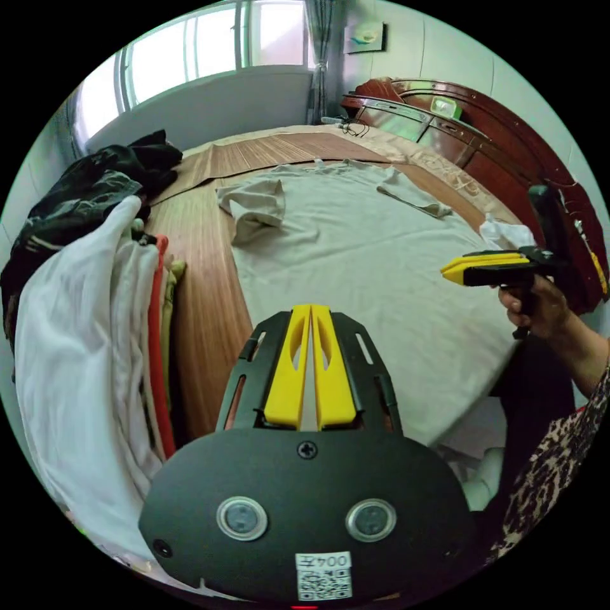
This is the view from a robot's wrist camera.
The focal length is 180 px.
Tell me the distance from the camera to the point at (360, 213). Roughly 37.6 cm from the viewpoint.
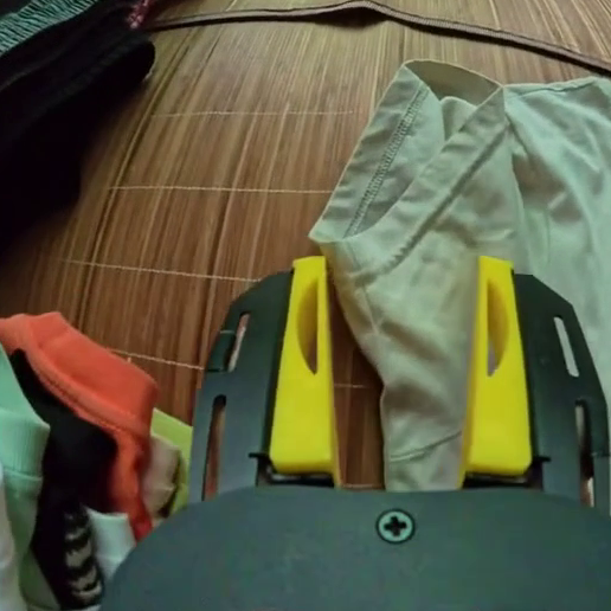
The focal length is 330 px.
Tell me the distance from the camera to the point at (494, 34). Roughly 23.2 cm from the viewpoint.
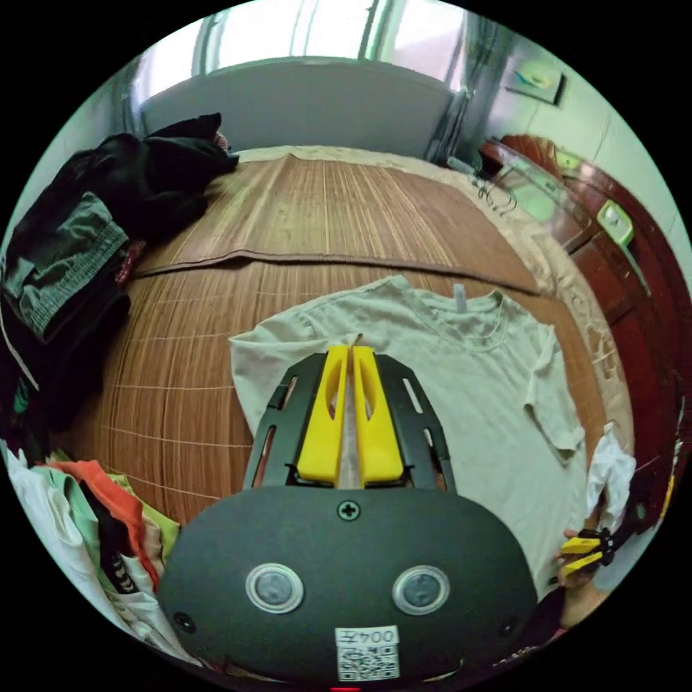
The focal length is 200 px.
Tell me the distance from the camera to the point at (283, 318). Roughly 25.3 cm from the viewpoint.
